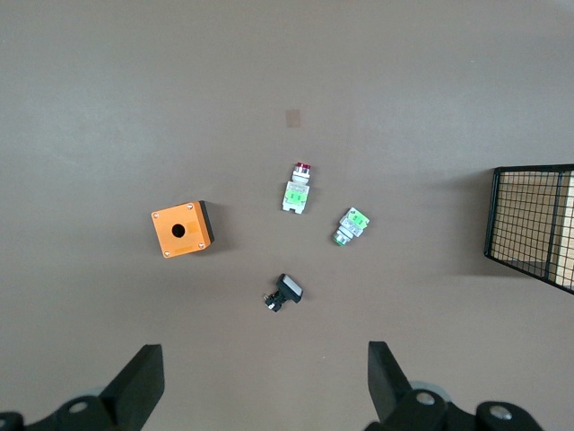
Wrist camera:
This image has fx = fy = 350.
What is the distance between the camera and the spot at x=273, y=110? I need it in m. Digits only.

0.587

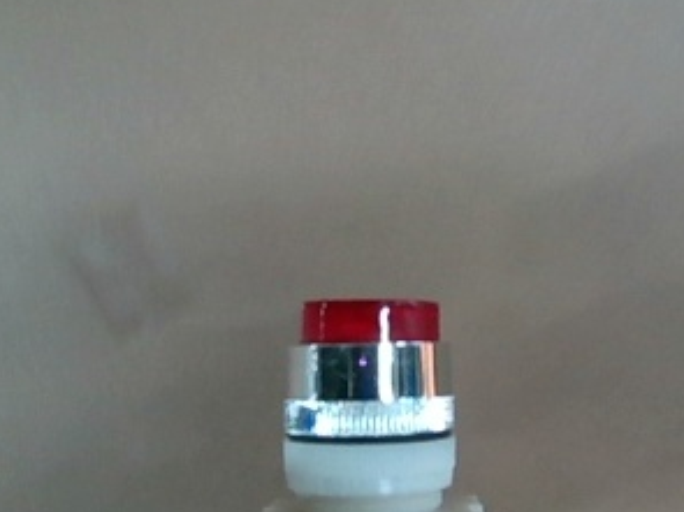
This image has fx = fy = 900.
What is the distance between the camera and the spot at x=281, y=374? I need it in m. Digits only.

0.236

